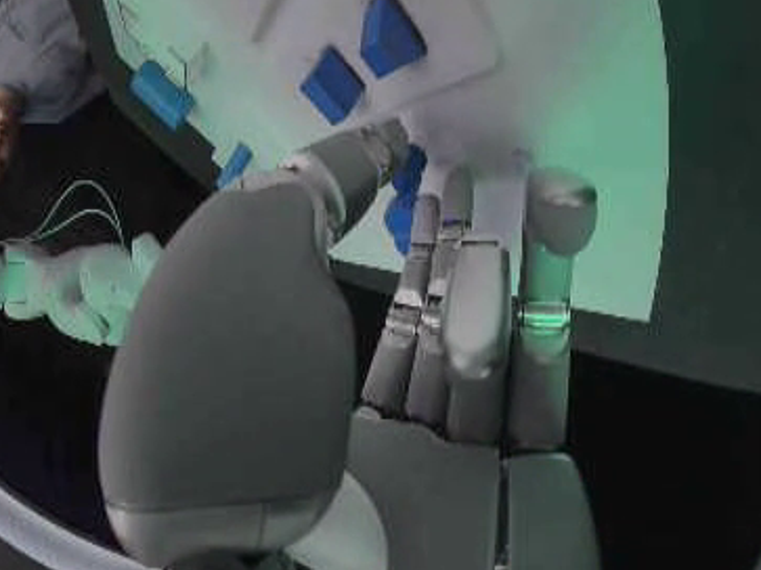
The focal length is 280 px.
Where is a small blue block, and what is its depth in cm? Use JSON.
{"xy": [390, 40], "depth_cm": 7.8}
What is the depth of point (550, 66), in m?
0.070
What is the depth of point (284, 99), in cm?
16.5
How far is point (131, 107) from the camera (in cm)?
48.5
